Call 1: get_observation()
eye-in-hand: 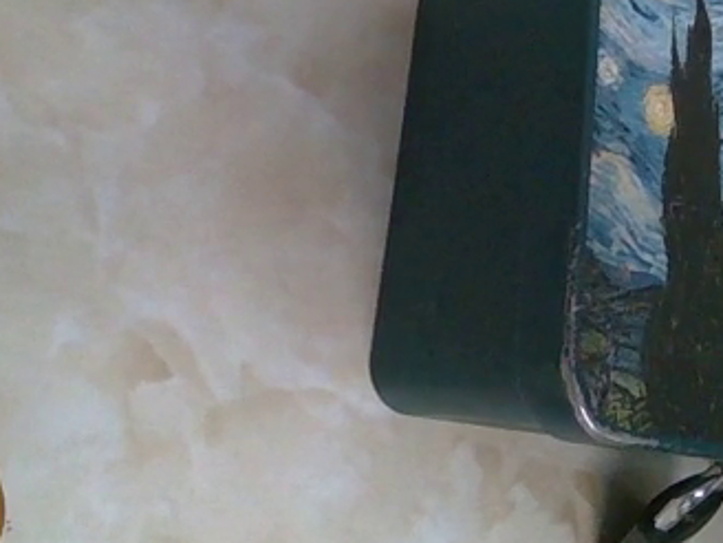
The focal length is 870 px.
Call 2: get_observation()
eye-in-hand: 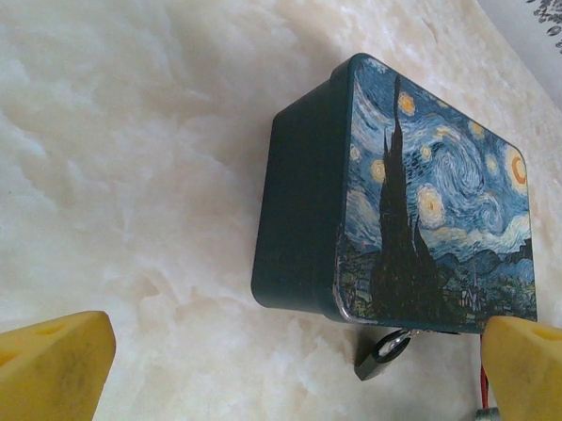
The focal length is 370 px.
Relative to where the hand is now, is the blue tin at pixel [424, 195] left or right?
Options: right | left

right

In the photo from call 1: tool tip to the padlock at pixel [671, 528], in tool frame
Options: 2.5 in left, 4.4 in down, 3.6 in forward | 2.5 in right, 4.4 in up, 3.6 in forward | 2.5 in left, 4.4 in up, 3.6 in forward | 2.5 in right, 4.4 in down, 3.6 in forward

2.5 in right, 4.4 in down, 3.6 in forward

